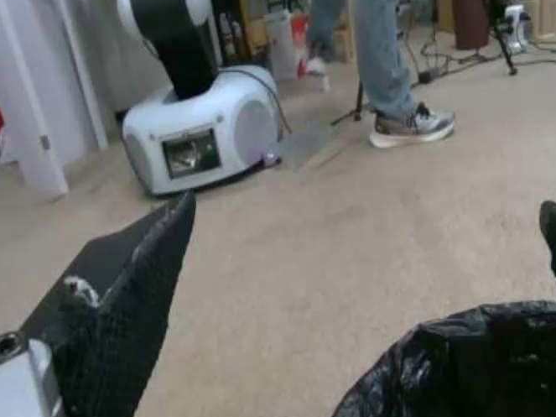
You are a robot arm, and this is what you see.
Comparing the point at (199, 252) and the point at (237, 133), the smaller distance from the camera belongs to the point at (199, 252).
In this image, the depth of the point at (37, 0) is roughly 1.86 meters.
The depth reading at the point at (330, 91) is 1.93 meters.
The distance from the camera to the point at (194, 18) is 1.17 meters.
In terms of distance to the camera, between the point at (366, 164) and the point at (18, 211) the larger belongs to the point at (18, 211).
